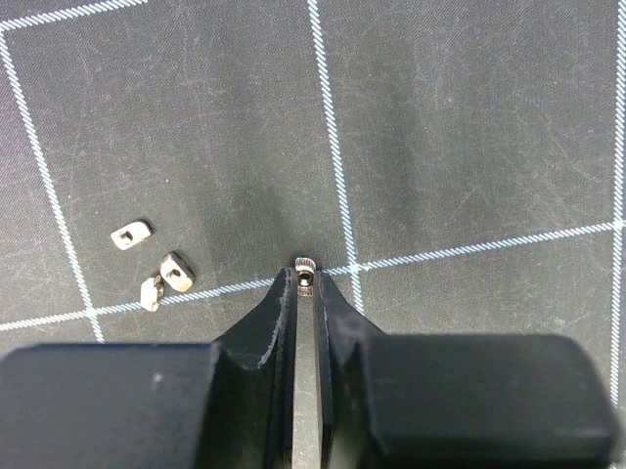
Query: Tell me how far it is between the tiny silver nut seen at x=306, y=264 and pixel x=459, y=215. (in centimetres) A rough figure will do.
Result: 6
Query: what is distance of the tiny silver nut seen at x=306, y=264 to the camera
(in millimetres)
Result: 151
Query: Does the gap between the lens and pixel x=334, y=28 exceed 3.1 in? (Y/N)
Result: Y
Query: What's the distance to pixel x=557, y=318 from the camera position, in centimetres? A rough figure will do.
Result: 16
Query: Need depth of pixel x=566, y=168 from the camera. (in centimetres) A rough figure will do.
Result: 14
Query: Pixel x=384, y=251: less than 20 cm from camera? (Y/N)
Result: Y
